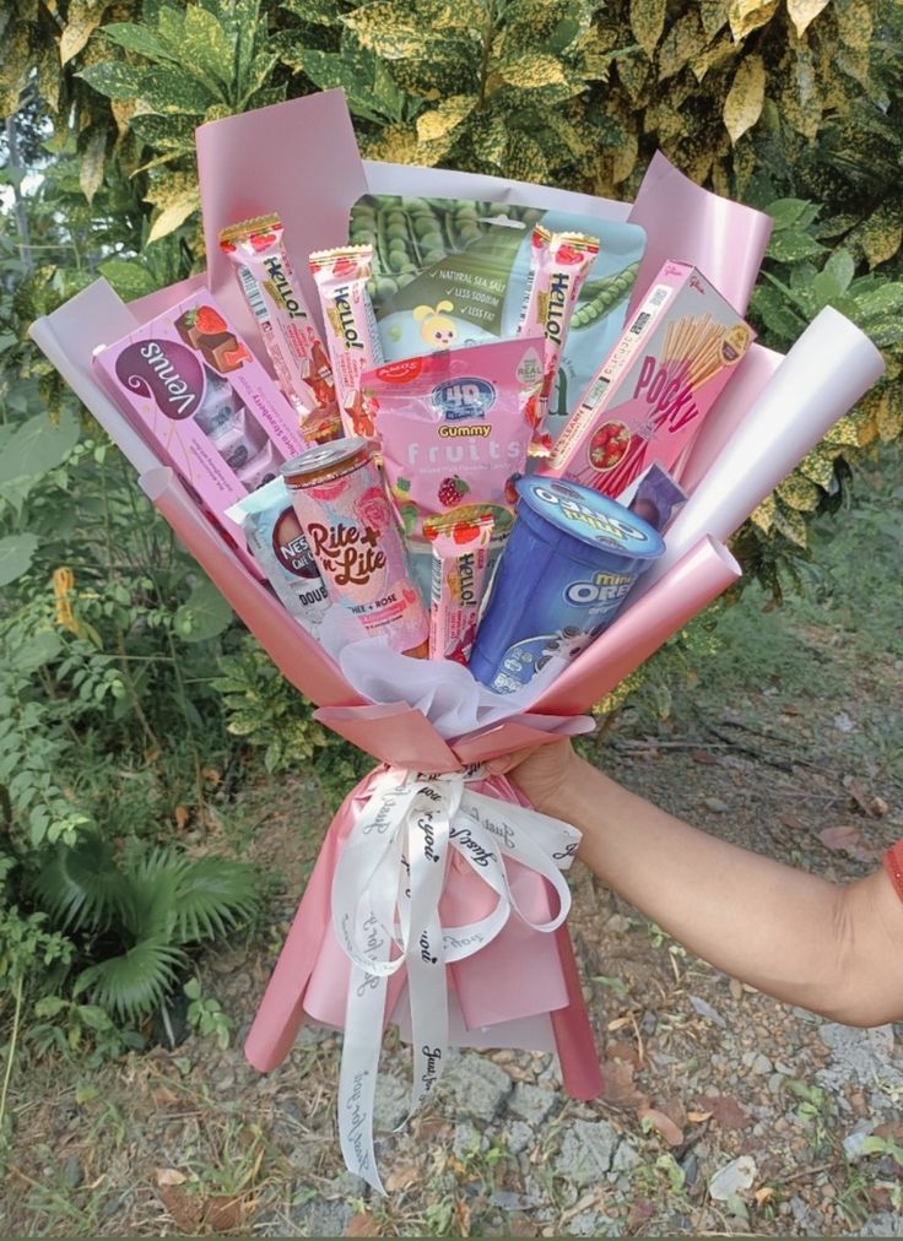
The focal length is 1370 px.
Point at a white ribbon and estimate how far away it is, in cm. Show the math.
Location: (414, 927)
Edge pixels: (342, 1154), (477, 770)
Size in the image = sqrt((477 - 342)^2 + (1154 - 770)^2) = 407 px
Actual size ≈ 26.0 cm
Depth = focal length * actual size / size in the image = 1370 * 26.0 / 407 = 87.5 cm
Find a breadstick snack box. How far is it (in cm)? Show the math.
Location: (653, 384)
Edge pixels: (585, 486), (717, 290)
Size in the image = sqrt((717 - 585)^2 + (486 - 290)^2) = 236 px
Actual size ≈ 14.7 cm
Depth = focal length * actual size / size in the image = 1370 * 14.7 / 236 = 85.3 cm
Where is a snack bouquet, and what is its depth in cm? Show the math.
Location: (449, 524)
Edge pixels: (376, 1179), (449, 174)
Size in the image = sqrt((449 - 376)^2 + (1179 - 174)^2) = 1008 px
Actual size ≈ 63.0 cm
Depth = focal length * actual size / size in the image = 1370 * 63.0 / 1008 = 85.6 cm
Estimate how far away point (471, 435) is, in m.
0.814
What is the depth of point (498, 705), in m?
0.823
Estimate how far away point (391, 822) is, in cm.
86.6
